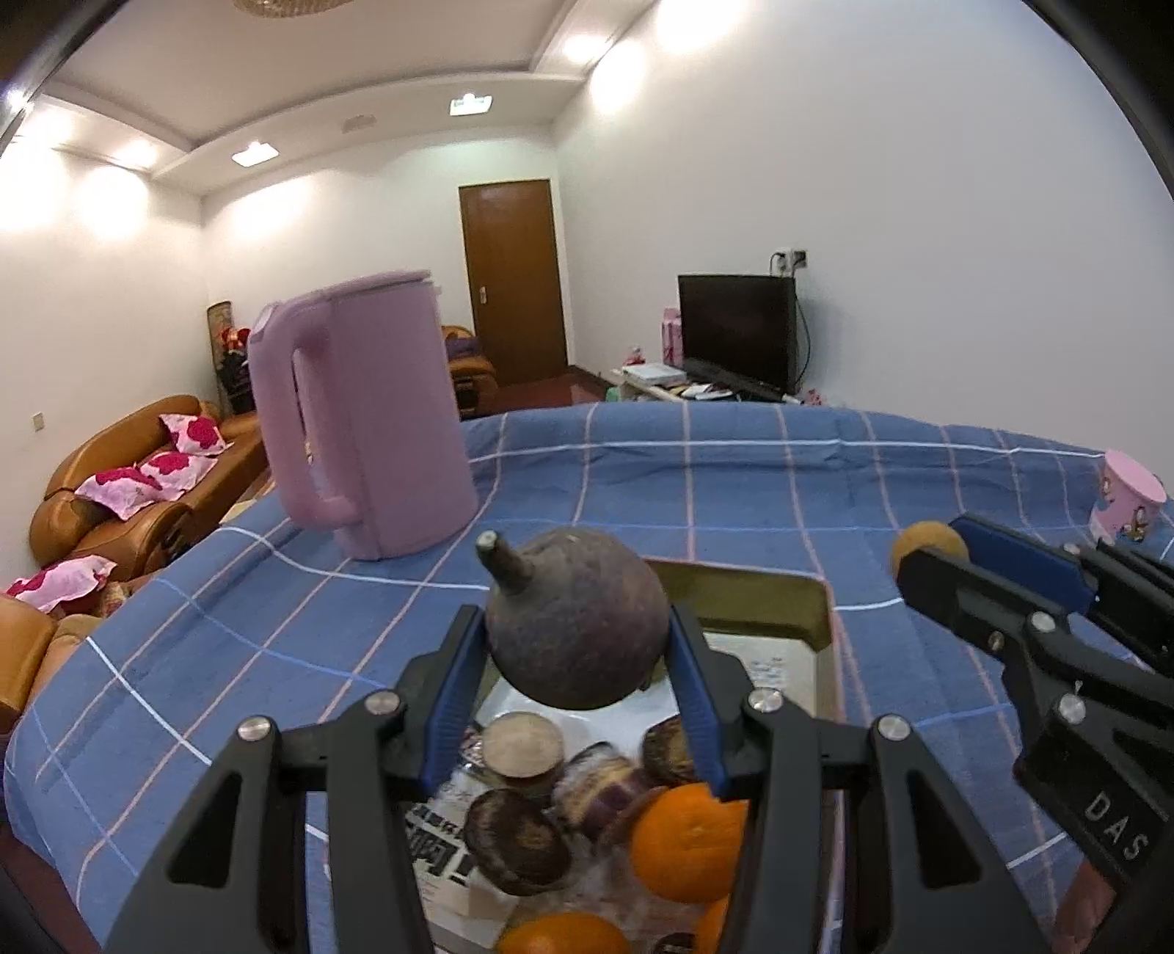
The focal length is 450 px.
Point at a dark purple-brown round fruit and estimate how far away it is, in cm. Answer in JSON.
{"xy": [577, 614], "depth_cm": 9.5}
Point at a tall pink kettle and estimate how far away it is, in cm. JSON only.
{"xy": [348, 365], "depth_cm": 26.8}
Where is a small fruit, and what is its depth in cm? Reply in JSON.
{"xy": [687, 842], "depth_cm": 10.5}
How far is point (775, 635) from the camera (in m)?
0.216
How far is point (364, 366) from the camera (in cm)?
27.6
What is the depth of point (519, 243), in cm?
373.7
